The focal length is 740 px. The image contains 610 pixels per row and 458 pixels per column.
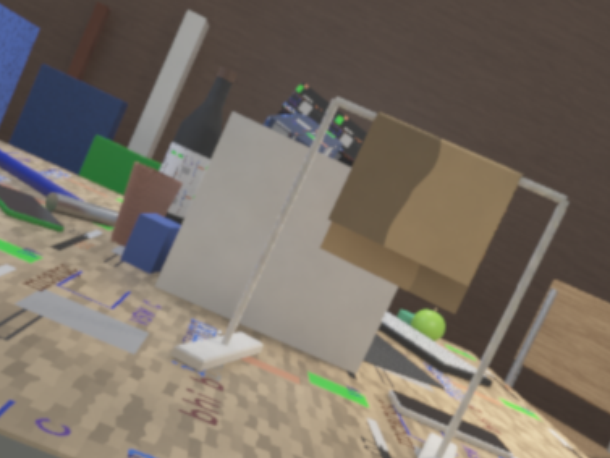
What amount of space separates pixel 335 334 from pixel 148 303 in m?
0.23

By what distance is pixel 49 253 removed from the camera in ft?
2.61

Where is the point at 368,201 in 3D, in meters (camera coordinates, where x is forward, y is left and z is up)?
(0.663, -0.057, 0.025)

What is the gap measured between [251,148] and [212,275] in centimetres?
15.4

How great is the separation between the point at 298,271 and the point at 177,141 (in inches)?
19.41

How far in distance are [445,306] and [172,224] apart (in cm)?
43.1

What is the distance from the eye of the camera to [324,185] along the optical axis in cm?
85.6

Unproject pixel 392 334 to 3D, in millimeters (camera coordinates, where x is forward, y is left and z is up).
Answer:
(1276, -153, -184)

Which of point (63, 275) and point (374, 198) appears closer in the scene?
point (374, 198)

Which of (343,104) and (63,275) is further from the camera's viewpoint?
(63,275)

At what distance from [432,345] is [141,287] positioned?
63.9cm

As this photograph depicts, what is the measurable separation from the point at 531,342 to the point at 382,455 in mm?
1816

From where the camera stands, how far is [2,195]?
94.8 centimetres

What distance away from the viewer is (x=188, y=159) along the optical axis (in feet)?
4.12

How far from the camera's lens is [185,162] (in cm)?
125.5

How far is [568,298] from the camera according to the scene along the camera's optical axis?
227.0 centimetres

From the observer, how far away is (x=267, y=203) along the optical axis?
85.4 centimetres

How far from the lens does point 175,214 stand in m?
1.27

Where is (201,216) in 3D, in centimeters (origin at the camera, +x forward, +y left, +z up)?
(85.2, 11.9, 1.5)

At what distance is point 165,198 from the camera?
1019mm
